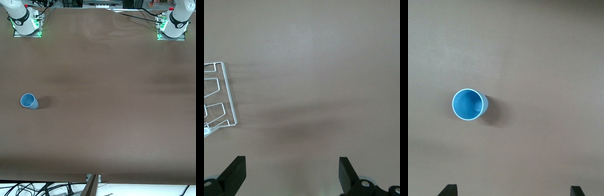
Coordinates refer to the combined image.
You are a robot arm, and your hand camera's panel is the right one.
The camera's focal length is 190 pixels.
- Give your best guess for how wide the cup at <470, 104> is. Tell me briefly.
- Just about 84 mm.
